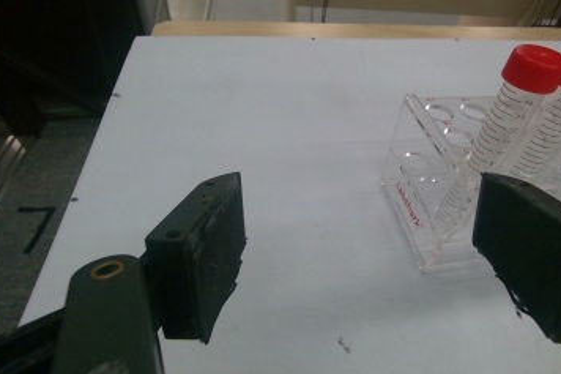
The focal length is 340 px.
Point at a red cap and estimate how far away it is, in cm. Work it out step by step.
Position in the image: (536, 67)
Opposite edges: (511, 57), (559, 81)
Size in pixels = √((559 − 511)² + (81 − 57)²) = 54 px
Actual size ≈ 2.0 cm
Distance = focal length × actual size ÷ size in pixels = 340 × 2.0 ÷ 54 = 12.6 cm
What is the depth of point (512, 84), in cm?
13.3
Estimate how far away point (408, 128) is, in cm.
22.2
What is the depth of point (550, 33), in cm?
56.9
